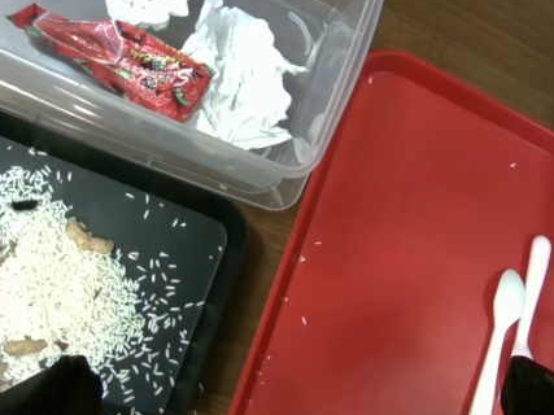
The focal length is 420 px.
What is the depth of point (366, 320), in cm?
34.8
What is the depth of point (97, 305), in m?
0.293
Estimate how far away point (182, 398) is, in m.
0.290
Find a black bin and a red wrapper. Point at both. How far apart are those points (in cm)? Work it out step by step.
Black bin: pixel (184, 217), depth ~ 31.8 cm
Red wrapper: pixel (126, 53), depth ~ 29.9 cm
Difference in the image plane ~ 12.2 cm
Depth difference = 31.8 - 29.9 = 1.9 cm
Total distance = sqrt(difference in the image plane**2 + depth difference**2) = sqrt(12.2**2 + 1.9**2) = 12.3 cm
